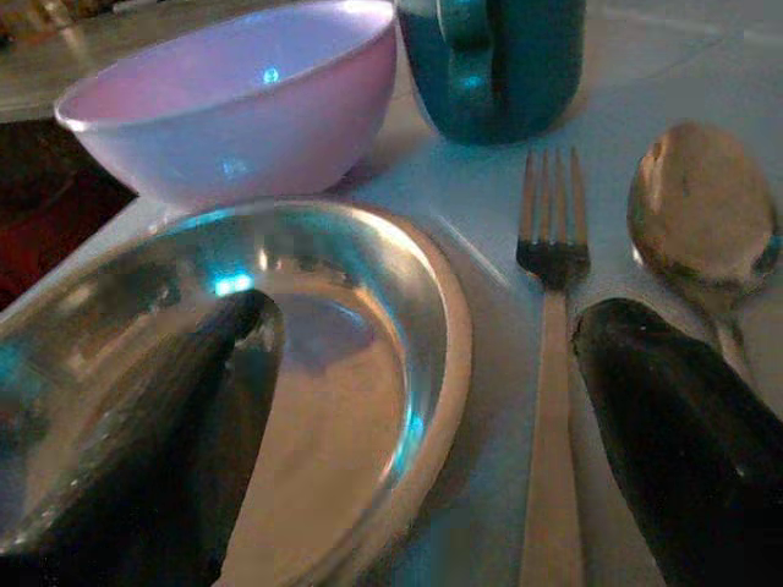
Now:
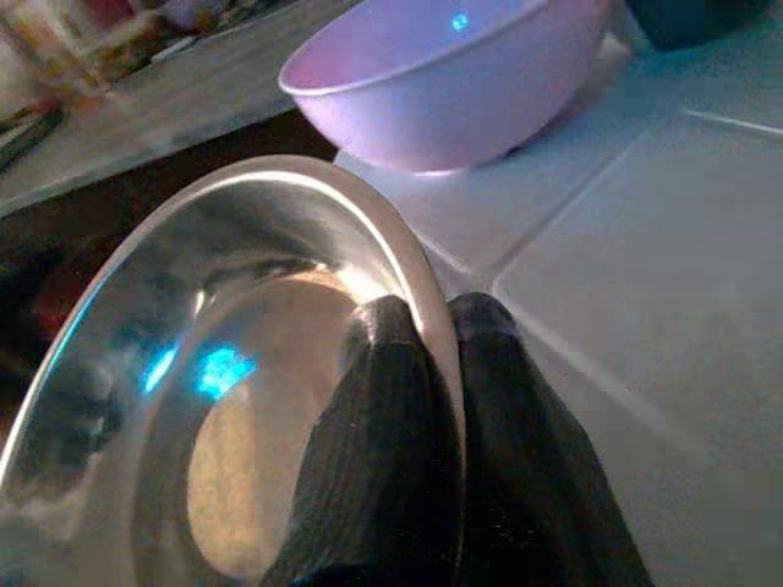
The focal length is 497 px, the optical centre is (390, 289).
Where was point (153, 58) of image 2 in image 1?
[114, 6]
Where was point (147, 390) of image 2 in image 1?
out of view
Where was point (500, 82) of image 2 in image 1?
[239, 146]
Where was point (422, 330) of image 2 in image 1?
moved
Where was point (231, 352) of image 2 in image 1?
out of view
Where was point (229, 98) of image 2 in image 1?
hidden
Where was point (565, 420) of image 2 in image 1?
on the gripper
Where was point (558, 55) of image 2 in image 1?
[300, 133]
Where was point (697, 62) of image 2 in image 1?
[468, 162]
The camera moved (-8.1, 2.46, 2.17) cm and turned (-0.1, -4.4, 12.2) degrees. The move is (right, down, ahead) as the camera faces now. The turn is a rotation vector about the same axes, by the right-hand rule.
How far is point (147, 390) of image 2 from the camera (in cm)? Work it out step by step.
Same point in image 1: out of view, so can't triangulate
Estimated depth ≈ 16.9 cm
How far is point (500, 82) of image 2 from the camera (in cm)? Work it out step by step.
Same point in image 1: (239, 146)
Lens distortion: small
Corrected for the turn = (239, 146) rotated by (0.1, 4.4, -12.2) degrees = (253, 179)
Disparity in x = 253 − 500 = -247 px
Pixels from centre = 253 − 390 = -137 px
Depth = (focal length × move right − pixels from centre × move ahead) / disparity = (497 × (-8.1) − (-137) × 2.17) / (-247) = (-4025.7 − (-297.29)) / (-247) = -3728.41 / (-247) = 15.1 cm
